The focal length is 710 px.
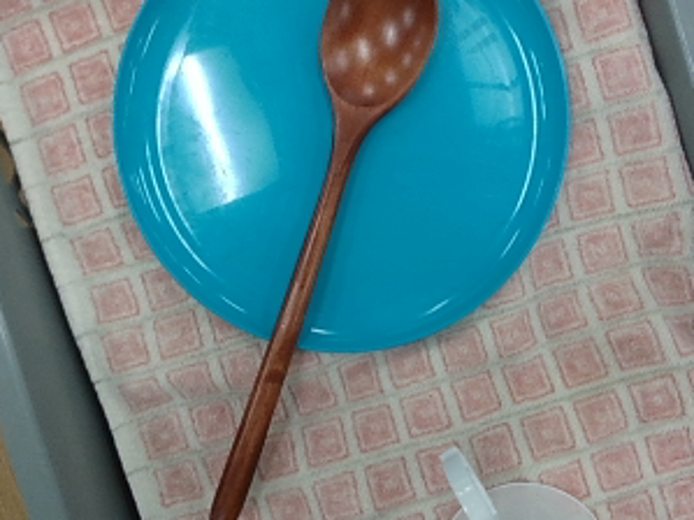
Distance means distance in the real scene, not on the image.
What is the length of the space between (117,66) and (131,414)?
146 millimetres

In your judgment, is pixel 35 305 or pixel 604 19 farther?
pixel 35 305

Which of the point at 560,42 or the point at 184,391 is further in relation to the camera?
the point at 184,391

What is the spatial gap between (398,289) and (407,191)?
0.130 ft

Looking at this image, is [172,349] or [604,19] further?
[172,349]

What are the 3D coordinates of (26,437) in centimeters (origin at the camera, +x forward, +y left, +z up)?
(28.1, 12.4, -6.9)

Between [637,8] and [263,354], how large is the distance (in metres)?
0.20

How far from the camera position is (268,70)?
28.4 cm

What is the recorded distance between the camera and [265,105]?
285 mm

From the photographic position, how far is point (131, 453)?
1.008 feet

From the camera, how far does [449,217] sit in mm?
283

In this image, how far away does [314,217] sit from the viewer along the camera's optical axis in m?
0.28

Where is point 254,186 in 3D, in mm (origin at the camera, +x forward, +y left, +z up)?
(288, 38, 30)

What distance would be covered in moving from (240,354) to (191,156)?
0.274 feet

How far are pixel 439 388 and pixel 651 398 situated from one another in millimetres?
82

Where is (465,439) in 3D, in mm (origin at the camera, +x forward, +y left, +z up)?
(287, -48, -73)

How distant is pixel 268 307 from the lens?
0.951ft

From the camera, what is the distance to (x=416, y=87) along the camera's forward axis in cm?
28.0

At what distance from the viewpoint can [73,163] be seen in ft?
0.98

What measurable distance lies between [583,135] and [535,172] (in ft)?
0.08

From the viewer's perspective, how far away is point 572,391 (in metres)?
0.29
